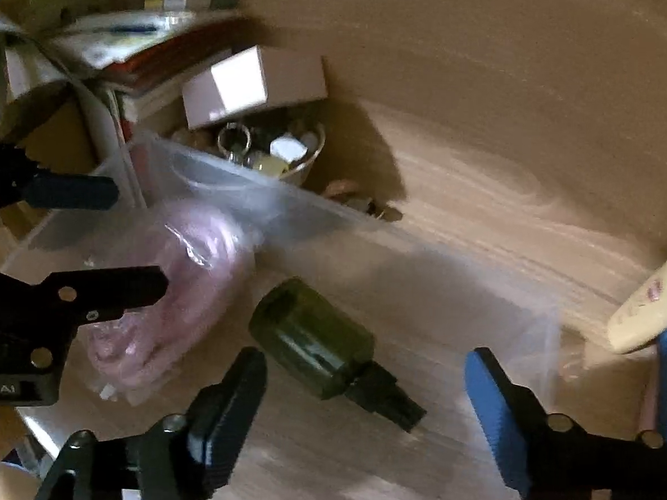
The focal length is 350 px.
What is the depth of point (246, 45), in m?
0.22
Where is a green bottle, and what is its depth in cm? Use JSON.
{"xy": [311, 338], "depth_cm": 15.6}
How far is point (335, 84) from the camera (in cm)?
22.1
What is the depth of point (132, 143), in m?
0.17
